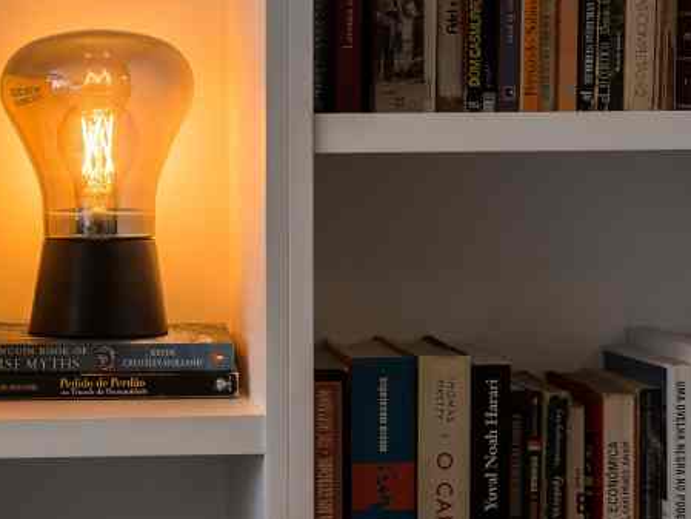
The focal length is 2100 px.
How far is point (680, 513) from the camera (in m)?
1.389
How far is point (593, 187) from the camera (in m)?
1.526
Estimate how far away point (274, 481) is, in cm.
128.9
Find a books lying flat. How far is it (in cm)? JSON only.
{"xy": [88, 354], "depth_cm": 134.1}
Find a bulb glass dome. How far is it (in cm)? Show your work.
Position in the image: (97, 127)
Edges: (94, 31), (100, 237)
Apparent span = √((100 - 94)² + (237 - 31)²) = 206 px
True span ≈ 13.9 cm
Distance = focal length · true span / apparent span = 2100 · 13.9 / 206 = 141.7 cm
